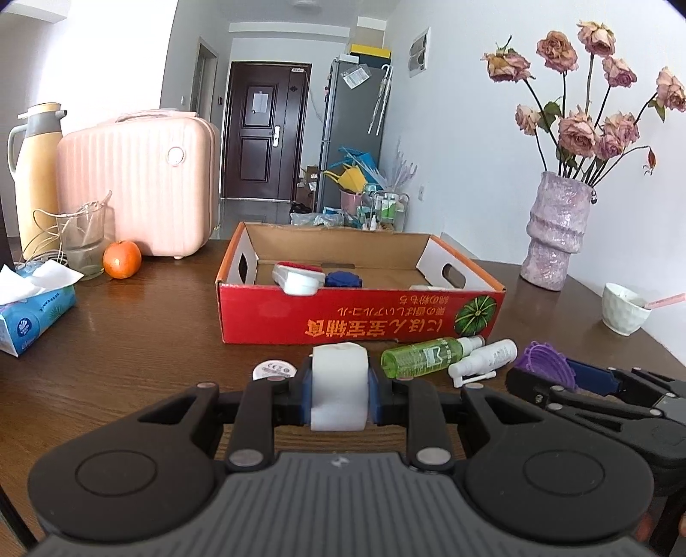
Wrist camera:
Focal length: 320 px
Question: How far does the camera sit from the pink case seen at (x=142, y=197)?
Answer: about 42.5 cm

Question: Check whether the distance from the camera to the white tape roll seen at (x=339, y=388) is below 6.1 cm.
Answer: no

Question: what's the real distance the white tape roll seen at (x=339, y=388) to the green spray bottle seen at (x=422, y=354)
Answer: about 18.9 cm

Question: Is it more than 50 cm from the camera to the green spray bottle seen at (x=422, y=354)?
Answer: no

